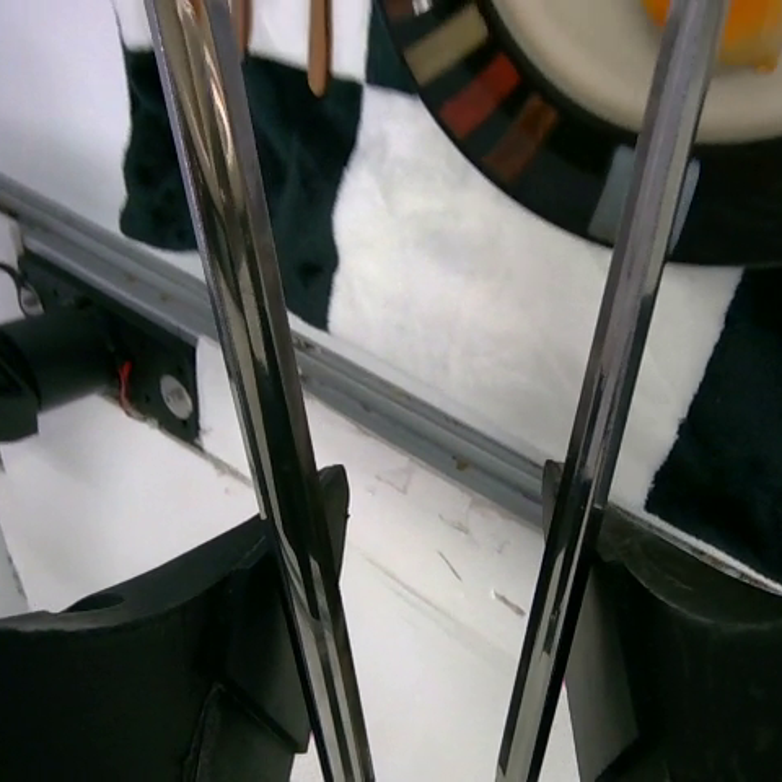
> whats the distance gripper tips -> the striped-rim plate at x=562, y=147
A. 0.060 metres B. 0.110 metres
B
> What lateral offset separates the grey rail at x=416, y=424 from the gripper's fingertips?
0.019 metres left
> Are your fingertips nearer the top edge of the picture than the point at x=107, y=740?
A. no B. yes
B
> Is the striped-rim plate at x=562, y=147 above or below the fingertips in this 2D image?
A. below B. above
B
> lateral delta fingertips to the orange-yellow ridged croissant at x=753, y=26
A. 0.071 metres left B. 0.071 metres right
B
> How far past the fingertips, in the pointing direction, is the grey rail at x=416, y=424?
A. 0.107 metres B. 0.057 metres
A
